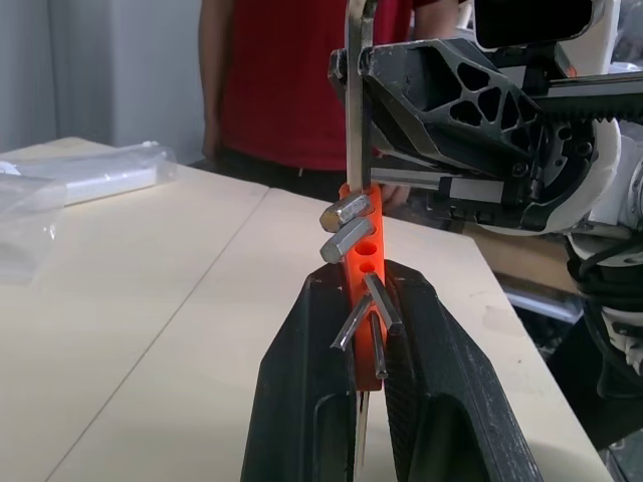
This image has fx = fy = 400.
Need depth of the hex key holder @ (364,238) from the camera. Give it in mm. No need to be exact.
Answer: 83
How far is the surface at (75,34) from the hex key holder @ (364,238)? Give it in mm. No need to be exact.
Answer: 1151
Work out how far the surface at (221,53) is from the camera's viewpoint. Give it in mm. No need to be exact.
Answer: 826
